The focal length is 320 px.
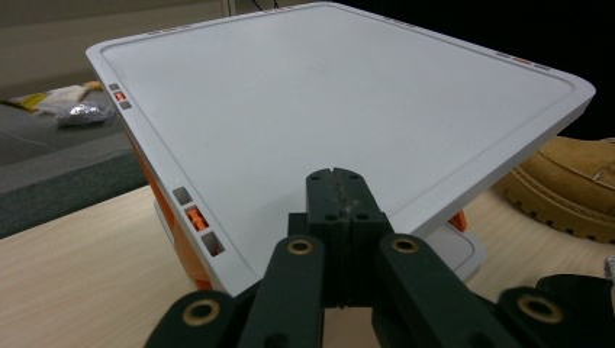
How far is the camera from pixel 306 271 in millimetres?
62

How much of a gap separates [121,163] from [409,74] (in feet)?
4.794

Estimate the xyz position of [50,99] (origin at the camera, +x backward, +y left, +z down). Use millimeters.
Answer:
(-1710, 1410, -412)

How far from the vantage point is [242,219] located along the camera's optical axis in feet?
0.308

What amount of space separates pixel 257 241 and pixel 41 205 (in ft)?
4.843

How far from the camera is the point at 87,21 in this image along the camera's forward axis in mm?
1127

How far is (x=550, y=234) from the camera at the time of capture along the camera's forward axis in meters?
0.325

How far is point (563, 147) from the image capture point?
327 mm

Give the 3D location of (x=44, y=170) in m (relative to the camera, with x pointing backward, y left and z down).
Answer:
(-1.325, 1.118, -0.018)

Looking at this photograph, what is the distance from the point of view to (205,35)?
0.252 m

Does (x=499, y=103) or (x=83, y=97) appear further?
(x=83, y=97)

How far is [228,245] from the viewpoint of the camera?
0.085 metres

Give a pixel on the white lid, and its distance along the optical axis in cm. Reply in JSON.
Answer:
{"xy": [327, 87], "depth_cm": 18.9}

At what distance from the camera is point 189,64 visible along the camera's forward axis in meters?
0.211

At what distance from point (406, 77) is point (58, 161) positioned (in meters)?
1.642

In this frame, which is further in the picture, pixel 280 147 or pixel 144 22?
pixel 144 22

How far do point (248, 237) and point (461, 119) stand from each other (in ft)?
0.426

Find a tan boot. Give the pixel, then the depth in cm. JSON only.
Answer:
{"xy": [569, 180], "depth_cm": 30.5}

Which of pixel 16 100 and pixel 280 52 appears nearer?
pixel 280 52
